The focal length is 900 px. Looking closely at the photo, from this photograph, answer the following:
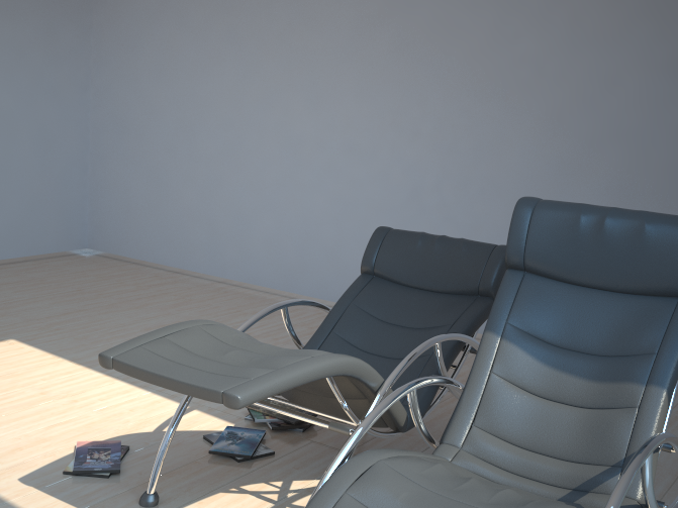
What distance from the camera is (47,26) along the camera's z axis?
7.56m

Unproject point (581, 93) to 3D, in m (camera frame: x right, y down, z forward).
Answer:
(1.52, -1.01, 5.63)

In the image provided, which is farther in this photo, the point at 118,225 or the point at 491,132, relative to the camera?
the point at 118,225

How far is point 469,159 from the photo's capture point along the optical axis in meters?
6.10

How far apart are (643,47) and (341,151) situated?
225cm

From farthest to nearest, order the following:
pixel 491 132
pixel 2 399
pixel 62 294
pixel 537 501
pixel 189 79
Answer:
1. pixel 189 79
2. pixel 62 294
3. pixel 491 132
4. pixel 2 399
5. pixel 537 501

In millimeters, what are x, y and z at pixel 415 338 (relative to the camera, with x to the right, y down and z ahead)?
(339, 375, 3991)

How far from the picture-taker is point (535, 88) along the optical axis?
19.0 feet

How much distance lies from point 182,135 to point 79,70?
4.12ft

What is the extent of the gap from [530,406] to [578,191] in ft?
9.43

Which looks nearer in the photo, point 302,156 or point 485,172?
point 485,172

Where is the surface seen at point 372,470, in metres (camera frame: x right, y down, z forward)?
(0.09, 0.62, 2.57)

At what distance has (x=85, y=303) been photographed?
6.43 m

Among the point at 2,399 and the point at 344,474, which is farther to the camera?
the point at 2,399

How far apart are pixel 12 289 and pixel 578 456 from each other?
495cm

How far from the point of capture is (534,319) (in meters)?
3.28

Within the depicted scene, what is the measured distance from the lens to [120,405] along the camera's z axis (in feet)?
14.6

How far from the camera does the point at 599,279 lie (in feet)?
10.7

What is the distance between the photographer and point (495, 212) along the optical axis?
19.8 feet

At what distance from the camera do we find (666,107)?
5368mm

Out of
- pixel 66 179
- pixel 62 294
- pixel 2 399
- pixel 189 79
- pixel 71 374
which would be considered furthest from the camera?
pixel 66 179

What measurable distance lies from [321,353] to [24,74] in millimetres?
5371

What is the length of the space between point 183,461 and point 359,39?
367 cm
